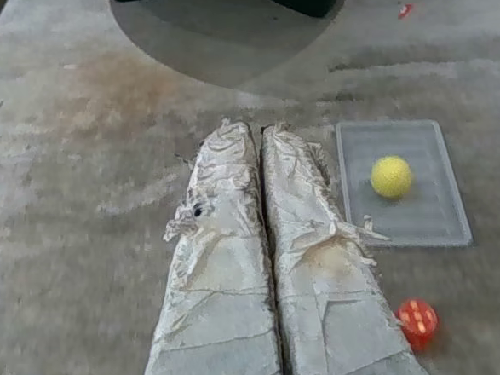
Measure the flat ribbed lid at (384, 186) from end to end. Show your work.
Physical span: about 19.0 cm
Opposite edges: (341, 192), (454, 177)
Span in the image = sqrt((454 - 341)^2 + (192 - 177)^2) = 114 px
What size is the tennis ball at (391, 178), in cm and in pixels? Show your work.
Physical span: about 7.1 cm
Opposite edges: (388, 199), (395, 155)
Span in the image = sqrt((395 - 388)^2 + (199 - 155)^2) = 45 px
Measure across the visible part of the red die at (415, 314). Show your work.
Physical span: about 5.9 cm
Opposite edges: (407, 300), (430, 342)
Span in the image = sqrt((430 - 407)^2 + (342 - 300)^2) = 48 px
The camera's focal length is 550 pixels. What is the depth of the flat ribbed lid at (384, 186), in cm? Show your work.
Depth = focal length * physical span / span in the image = 550 * 19.0 / 114 = 91.7 cm
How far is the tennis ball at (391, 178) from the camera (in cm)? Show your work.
Depth = focal length * physical span / span in the image = 550 * 7.1 / 45 = 86.8 cm
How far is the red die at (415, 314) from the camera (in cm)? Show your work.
Depth = focal length * physical span / span in the image = 550 * 5.9 / 48 = 67.6 cm
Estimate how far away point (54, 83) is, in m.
1.193
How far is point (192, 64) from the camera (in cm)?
118.9
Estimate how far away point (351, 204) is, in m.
0.894
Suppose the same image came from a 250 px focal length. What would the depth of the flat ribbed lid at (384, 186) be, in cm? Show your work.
Depth = focal length * physical span / span in the image = 250 * 19.0 / 114 = 41.7 cm
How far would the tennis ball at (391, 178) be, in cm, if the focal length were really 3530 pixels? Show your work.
Depth = focal length * physical span / span in the image = 3530 * 7.1 / 45 = 557.0 cm
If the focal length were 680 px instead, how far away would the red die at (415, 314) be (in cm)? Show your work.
Depth = focal length * physical span / span in the image = 680 * 5.9 / 48 = 83.6 cm
